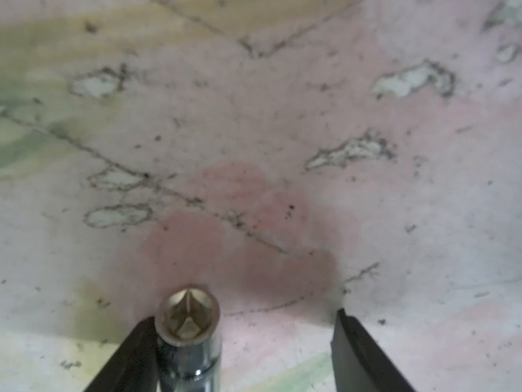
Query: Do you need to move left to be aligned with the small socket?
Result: yep
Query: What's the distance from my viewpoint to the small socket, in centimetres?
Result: 8
